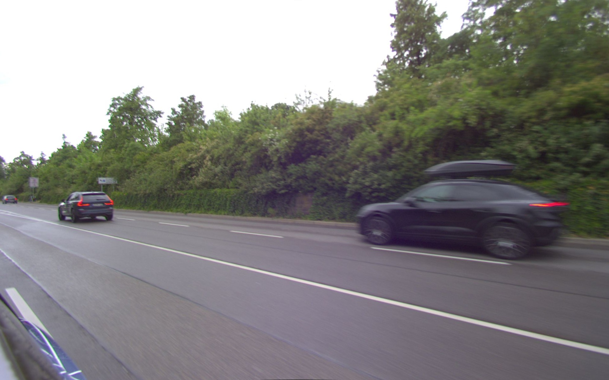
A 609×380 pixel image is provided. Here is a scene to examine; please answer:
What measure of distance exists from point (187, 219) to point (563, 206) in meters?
17.6

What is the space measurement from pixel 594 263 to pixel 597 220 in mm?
827

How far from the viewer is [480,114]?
9968mm

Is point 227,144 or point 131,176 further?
point 131,176

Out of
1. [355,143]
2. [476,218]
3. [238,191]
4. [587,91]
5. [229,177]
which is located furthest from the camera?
[229,177]

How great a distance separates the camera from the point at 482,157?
33.8 feet

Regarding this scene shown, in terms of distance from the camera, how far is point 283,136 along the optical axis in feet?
53.4

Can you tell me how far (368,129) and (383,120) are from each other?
0.87m

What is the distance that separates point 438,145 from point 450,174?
1.36 m

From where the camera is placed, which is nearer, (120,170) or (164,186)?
(164,186)

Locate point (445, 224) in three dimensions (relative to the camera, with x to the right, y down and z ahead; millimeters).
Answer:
(3284, 772, 7134)

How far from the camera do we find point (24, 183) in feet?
226

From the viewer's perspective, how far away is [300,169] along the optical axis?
576 inches

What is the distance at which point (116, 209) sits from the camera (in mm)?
16828

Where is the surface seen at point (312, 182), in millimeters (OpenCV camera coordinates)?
(604, -270, 14783)

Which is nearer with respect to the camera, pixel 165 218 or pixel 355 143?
pixel 355 143

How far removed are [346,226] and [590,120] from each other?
25.7ft

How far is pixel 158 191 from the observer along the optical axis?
2452cm

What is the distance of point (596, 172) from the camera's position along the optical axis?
8.22m

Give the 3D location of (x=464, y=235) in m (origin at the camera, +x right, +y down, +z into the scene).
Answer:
(3.60, 0.98, 6.92)

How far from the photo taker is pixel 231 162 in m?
20.5

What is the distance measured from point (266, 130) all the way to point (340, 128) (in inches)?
271

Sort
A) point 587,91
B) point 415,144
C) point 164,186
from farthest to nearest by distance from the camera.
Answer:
point 164,186
point 415,144
point 587,91
